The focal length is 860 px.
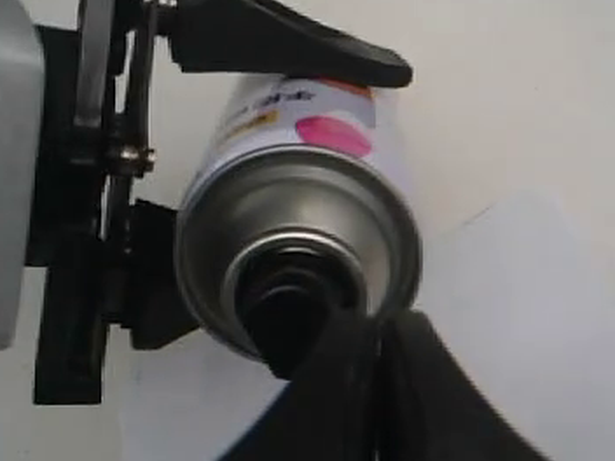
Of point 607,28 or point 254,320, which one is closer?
point 254,320

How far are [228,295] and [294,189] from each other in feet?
0.09

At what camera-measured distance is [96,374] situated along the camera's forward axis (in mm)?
269

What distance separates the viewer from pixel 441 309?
14.78 inches

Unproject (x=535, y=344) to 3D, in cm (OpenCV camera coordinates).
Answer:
(9.3, 4.7, 35.0)

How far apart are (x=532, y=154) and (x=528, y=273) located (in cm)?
6.6

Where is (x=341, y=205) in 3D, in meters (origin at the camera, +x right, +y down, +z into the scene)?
(0.008, -0.006, 0.191)

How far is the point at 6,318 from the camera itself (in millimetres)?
181

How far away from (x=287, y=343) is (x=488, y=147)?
0.26 m

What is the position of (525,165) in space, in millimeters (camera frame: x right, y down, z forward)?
(103, -31, 401)

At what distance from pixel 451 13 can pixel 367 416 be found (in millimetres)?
412

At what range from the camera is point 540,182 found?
1.285ft

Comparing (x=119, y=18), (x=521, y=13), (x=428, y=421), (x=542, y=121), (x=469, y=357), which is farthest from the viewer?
(x=521, y=13)

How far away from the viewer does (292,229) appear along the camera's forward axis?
0.19 metres

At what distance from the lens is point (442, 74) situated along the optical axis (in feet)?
1.48

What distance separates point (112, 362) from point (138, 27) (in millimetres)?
253

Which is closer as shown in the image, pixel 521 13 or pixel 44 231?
pixel 44 231

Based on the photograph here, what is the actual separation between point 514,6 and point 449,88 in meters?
0.06

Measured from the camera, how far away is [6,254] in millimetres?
176

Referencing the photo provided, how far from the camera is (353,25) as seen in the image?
1.641 feet

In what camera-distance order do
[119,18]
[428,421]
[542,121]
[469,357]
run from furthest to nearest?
[542,121], [469,357], [119,18], [428,421]

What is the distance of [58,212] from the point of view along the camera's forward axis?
223mm

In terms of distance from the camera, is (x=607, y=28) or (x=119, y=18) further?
(x=607, y=28)
